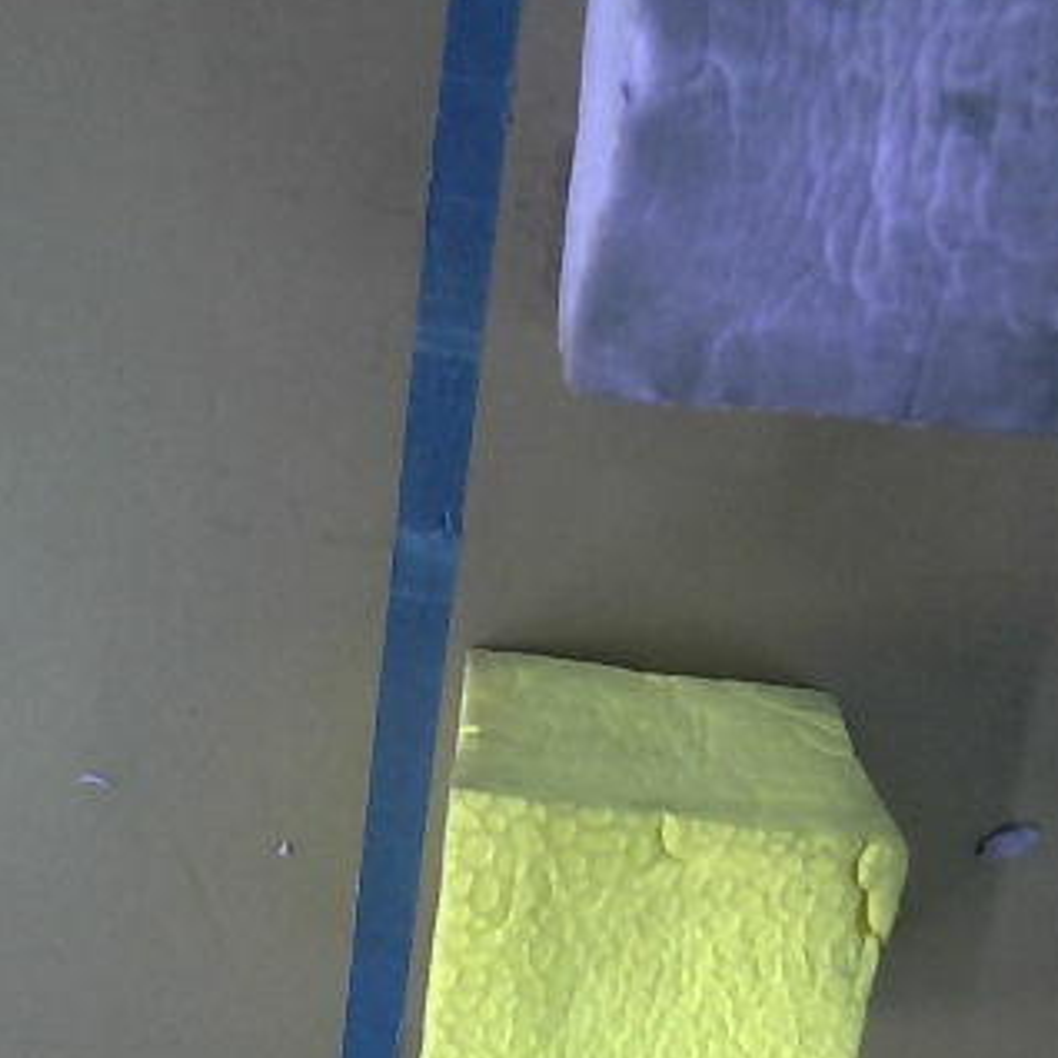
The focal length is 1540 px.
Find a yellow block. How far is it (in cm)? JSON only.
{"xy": [640, 966], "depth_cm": 19.2}
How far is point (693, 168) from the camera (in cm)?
16.3
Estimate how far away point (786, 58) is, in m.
0.159
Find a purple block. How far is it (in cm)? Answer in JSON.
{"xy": [843, 171], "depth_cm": 16.3}
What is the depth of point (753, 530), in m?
0.236
